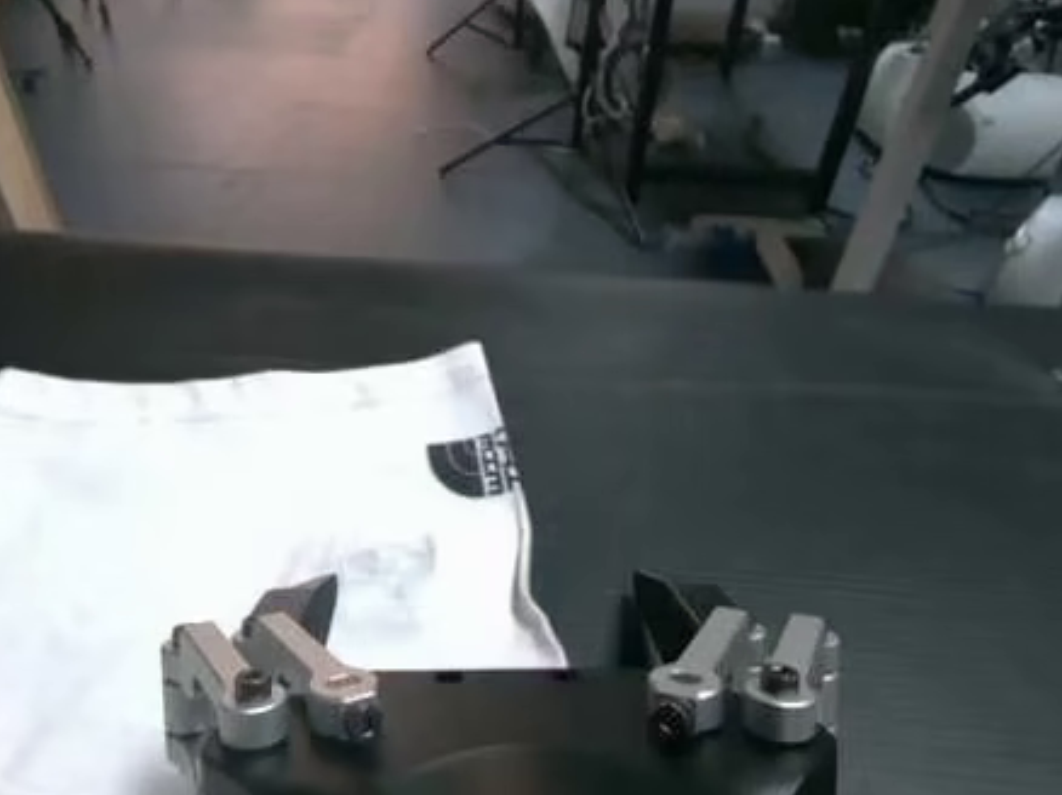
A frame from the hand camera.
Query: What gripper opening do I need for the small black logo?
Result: 1.0 in
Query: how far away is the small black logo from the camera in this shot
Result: 10.1 in
